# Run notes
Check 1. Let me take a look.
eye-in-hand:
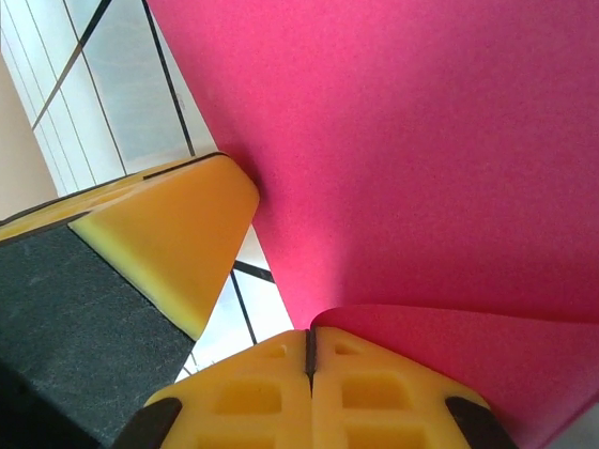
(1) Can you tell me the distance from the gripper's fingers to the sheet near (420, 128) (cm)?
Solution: Around 5.5 cm
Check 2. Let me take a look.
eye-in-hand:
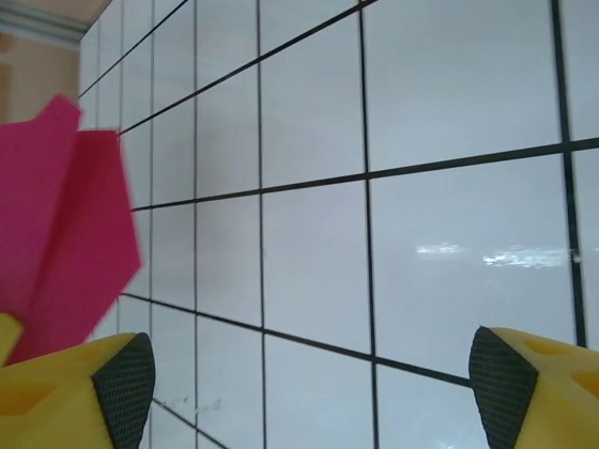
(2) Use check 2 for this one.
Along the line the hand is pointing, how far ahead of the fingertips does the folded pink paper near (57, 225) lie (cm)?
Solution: Around 14.5 cm
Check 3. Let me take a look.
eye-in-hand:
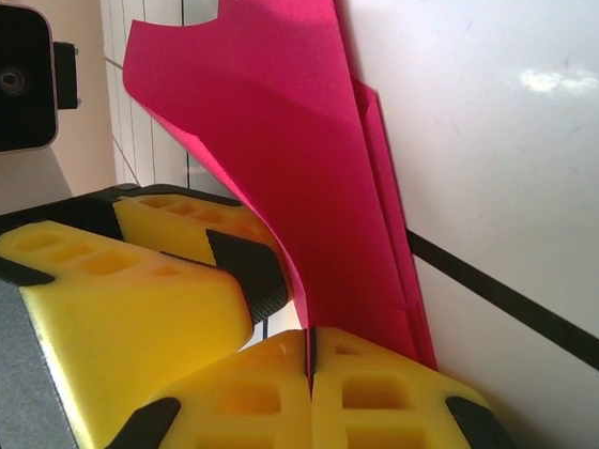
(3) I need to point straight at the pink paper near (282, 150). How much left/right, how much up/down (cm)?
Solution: 0.7 cm left, 3.6 cm up
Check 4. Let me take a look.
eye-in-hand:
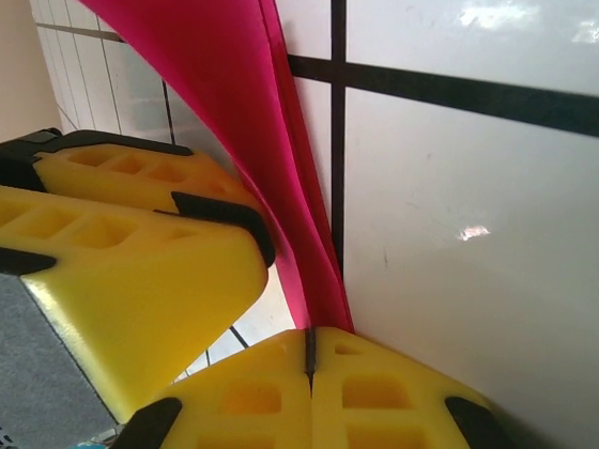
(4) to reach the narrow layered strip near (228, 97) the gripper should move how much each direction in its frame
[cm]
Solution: 1.7 cm left, 5.2 cm up, 1.9 cm forward
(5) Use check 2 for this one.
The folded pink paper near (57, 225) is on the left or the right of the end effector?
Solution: Left
